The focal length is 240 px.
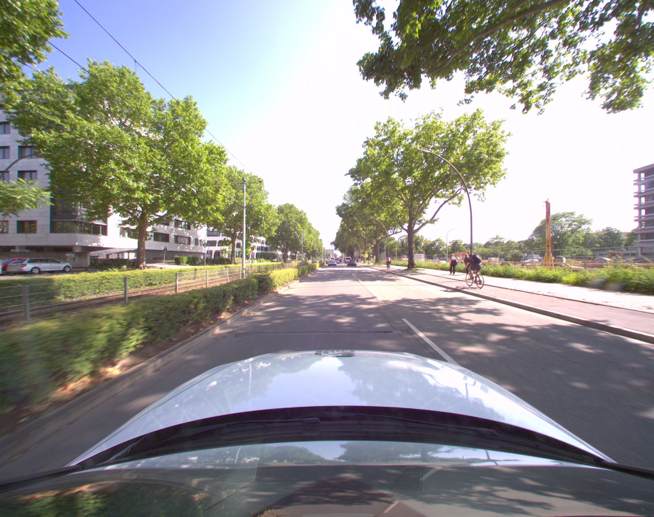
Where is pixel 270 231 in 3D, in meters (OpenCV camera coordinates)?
(-14.17, -5.94, 57.18)

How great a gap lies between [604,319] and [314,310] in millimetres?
7168

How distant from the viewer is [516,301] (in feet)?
27.7

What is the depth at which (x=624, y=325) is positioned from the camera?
5273 millimetres

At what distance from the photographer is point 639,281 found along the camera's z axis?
369 inches

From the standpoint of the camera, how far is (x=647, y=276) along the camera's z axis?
30.0ft

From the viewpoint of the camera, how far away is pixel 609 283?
34.6ft

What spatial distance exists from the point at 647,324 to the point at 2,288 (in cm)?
1684

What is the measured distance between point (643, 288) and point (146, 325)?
15.8 metres

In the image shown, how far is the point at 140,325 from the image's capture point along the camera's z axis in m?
3.54

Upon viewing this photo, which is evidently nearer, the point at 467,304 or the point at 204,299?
the point at 204,299

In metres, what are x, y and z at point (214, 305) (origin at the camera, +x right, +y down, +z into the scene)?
(-2.77, 1.14, 5.81)

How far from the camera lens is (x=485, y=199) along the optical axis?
96.2 ft

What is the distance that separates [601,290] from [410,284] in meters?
7.99

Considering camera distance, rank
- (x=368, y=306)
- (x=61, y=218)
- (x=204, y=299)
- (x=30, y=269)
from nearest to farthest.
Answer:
(x=204, y=299) → (x=368, y=306) → (x=30, y=269) → (x=61, y=218)

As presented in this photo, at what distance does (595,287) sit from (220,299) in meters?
15.3

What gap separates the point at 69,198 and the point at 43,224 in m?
13.4

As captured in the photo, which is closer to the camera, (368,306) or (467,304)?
(368,306)

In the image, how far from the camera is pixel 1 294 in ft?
23.9

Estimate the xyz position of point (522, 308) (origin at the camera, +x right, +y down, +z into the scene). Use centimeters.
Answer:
(605, 162, 776)

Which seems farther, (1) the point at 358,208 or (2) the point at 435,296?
(1) the point at 358,208

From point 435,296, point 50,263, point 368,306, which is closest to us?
point 368,306

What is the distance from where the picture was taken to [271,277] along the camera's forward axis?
35.0 ft
